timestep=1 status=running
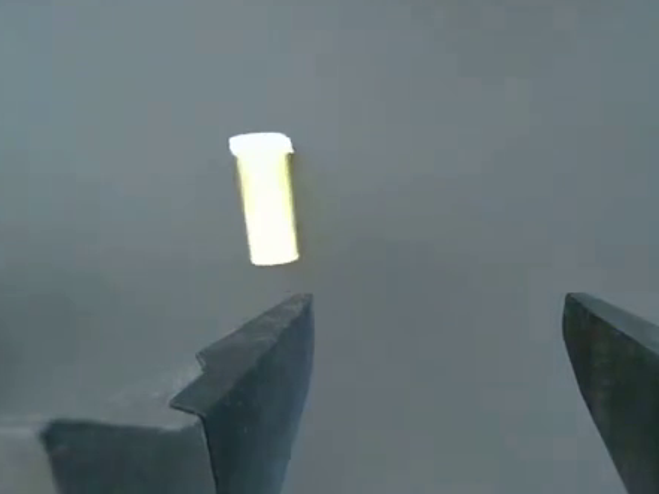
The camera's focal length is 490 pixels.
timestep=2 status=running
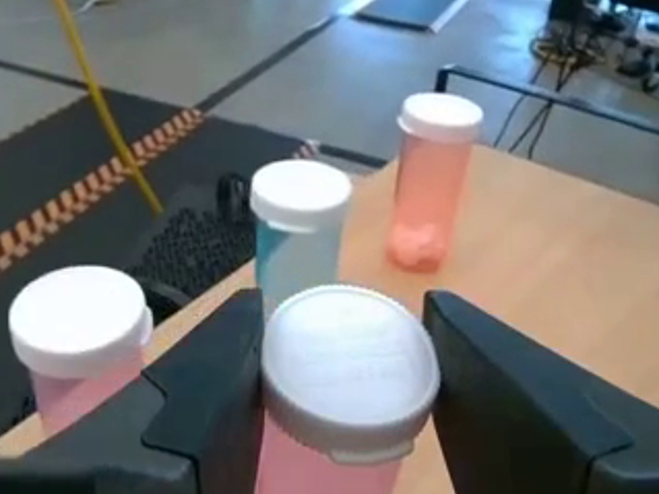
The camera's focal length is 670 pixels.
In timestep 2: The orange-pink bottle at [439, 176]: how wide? Best guess: 24 mm.
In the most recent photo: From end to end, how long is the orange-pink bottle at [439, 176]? Maybe 65 mm.
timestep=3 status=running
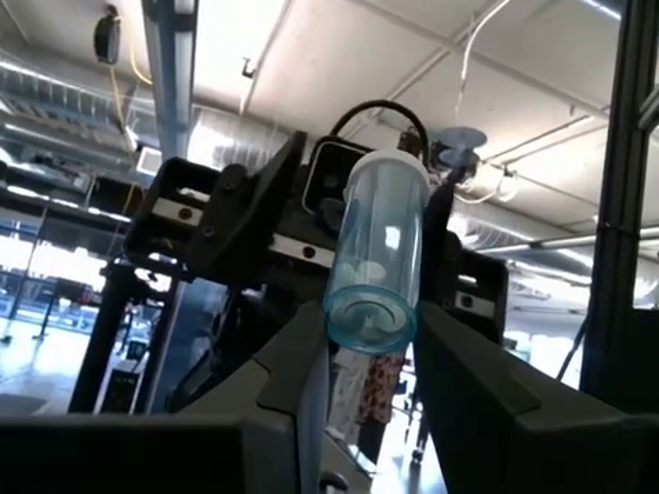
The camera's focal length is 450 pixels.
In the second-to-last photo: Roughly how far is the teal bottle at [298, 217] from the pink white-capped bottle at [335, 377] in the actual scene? I get 83 mm.
